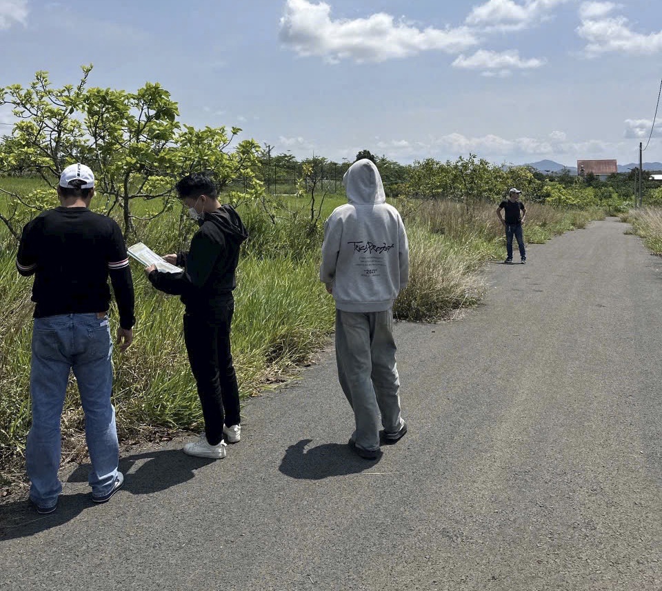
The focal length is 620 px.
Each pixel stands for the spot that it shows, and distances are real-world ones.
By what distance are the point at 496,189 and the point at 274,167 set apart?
1029 cm

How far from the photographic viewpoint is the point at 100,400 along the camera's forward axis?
138 inches

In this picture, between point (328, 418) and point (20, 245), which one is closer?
point (20, 245)

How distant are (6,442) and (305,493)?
6.43 feet

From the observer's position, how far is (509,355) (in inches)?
268

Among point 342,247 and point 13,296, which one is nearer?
point 342,247

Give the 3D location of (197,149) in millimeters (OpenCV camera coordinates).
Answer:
(-1469, -1602, 6801)

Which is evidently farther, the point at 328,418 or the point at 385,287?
the point at 328,418

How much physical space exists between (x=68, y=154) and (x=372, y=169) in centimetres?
452

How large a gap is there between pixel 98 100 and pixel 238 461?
402cm

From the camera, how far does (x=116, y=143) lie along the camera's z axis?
21.4 ft

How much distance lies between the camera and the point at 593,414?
4965 millimetres

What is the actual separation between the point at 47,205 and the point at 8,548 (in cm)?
464

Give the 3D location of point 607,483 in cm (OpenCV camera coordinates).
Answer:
(168, 114, 376)

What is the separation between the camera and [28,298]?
5.07 meters

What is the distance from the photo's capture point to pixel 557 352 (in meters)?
6.92

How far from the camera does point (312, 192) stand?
1124 centimetres

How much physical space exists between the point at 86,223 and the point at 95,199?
7.27m

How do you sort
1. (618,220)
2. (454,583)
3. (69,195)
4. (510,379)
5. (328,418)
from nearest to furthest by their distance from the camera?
(454,583) < (69,195) < (328,418) < (510,379) < (618,220)

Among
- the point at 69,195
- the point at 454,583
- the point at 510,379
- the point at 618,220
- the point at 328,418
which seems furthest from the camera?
the point at 618,220

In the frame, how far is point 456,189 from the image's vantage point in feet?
75.0

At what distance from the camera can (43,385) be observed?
3354mm

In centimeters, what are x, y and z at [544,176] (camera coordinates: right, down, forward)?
(2051, -1140, 5934)
